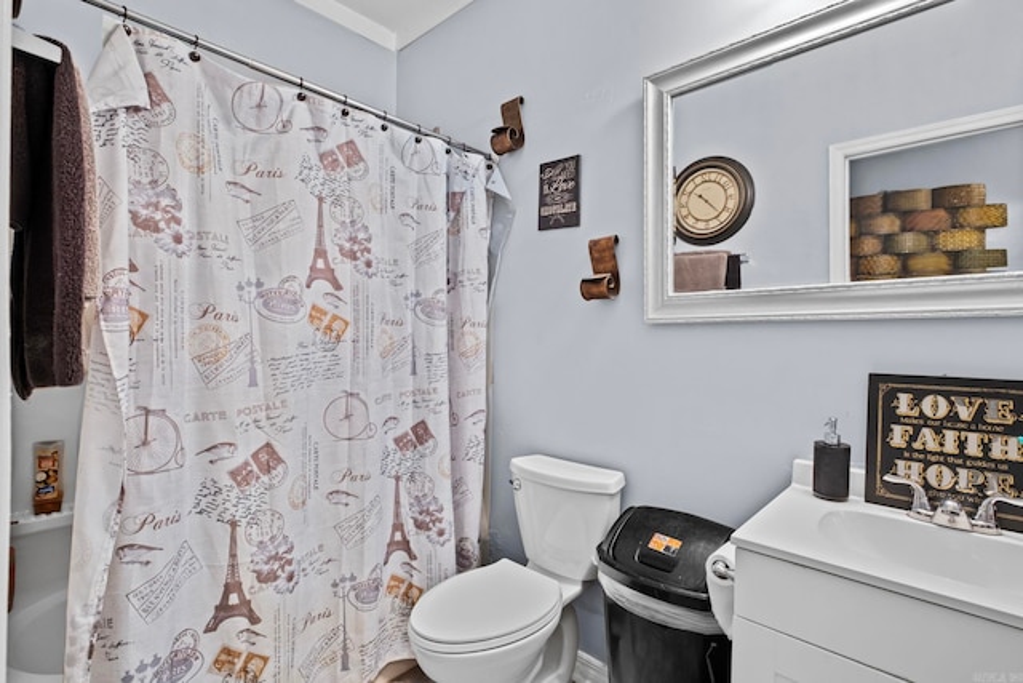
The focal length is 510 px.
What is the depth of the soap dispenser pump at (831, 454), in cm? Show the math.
Opposite edges: (832, 417), (830, 501)
Real size: about 19.7 cm
Apparent size = sqrt((832 - 830)^2 + (501 - 417)^2) = 84 px
Distance = focal length * real size / apparent size = 510 * 19.7 / 84 = 119.6 cm
